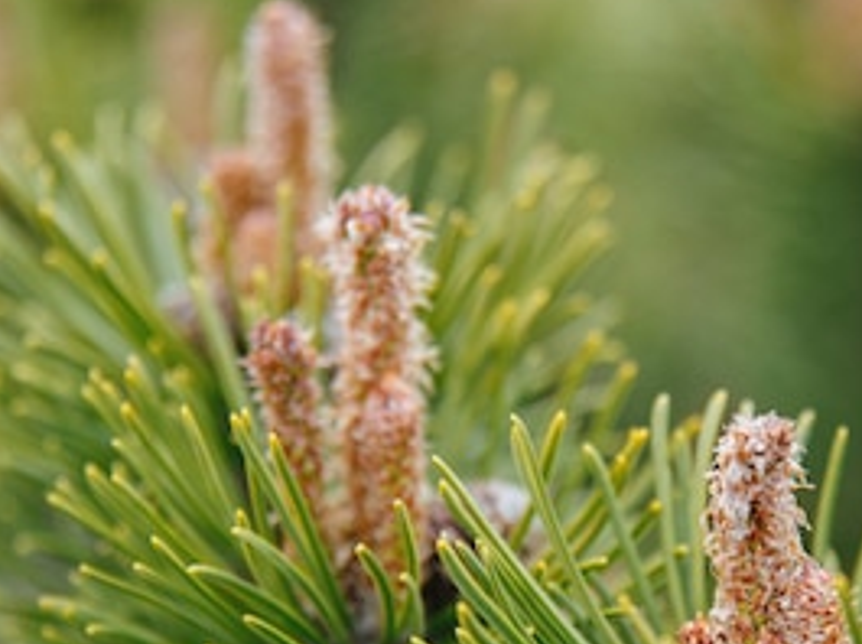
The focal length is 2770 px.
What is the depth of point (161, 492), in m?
0.317
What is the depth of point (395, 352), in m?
0.311
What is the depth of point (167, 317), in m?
0.343
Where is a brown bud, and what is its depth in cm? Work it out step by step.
Position in the image: (378, 362)
Opposite edges: (375, 187), (388, 564)
Apparent size = sqrt((388 - 375)^2 + (564 - 187)^2) = 377 px
Actual size ≈ 4.2 cm
Distance from the camera = focal length * actual size / apparent size = 2770 * 4.2 / 377 = 30.9 cm
